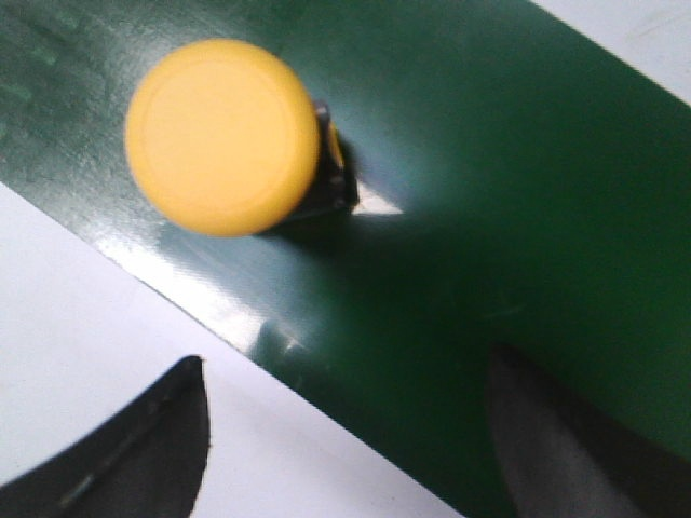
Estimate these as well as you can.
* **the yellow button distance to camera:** 4 in
